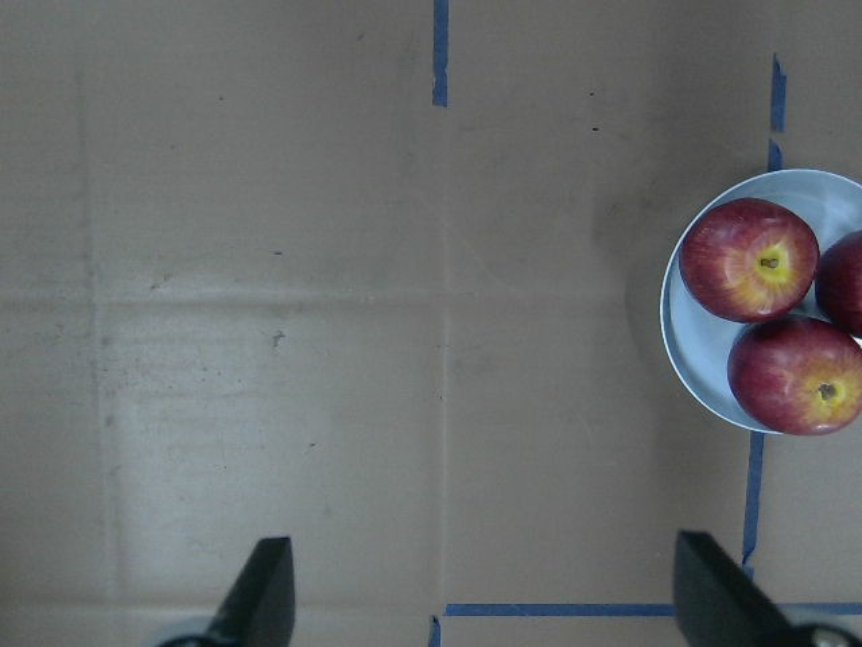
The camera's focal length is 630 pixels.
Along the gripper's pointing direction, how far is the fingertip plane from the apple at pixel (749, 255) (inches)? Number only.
8.9
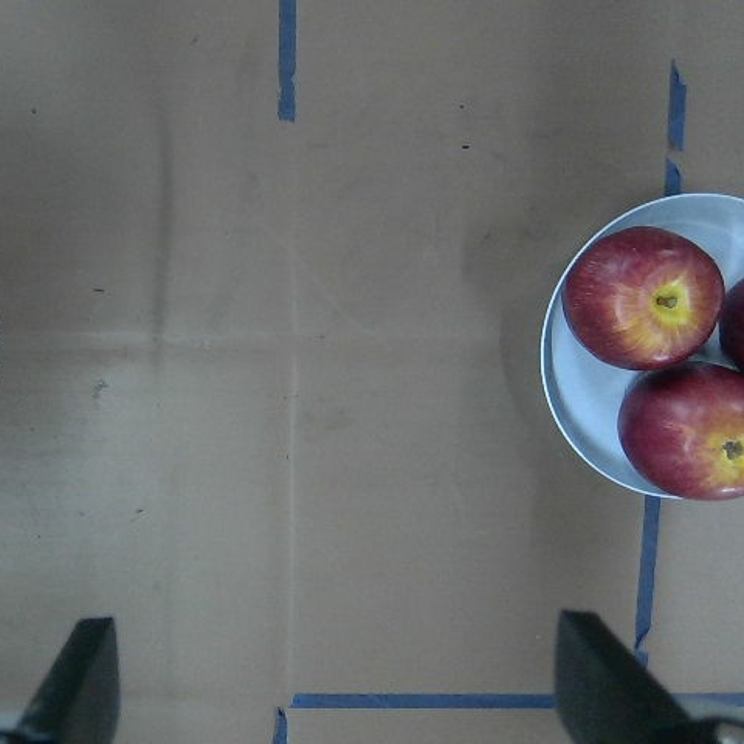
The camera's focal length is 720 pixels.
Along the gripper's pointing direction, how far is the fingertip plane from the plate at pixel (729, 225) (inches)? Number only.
11.3
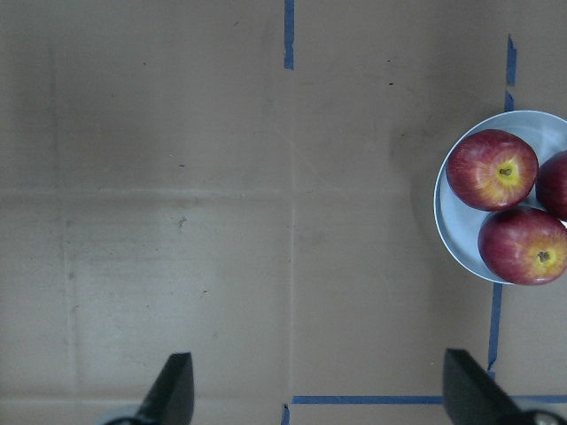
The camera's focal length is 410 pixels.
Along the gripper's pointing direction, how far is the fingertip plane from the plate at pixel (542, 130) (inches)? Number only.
11.4
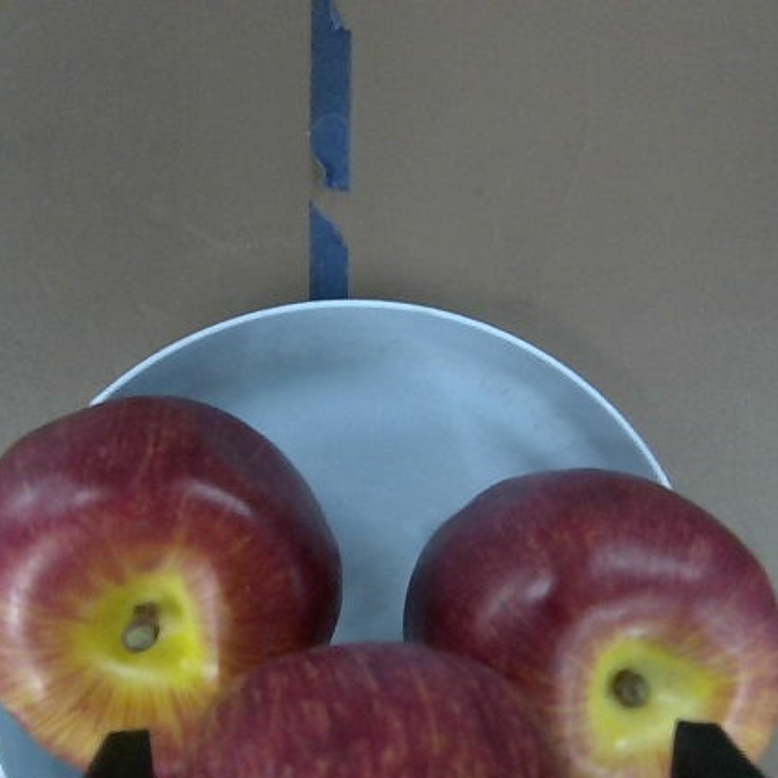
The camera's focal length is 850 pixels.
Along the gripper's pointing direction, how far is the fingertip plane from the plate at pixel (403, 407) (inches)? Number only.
2.6
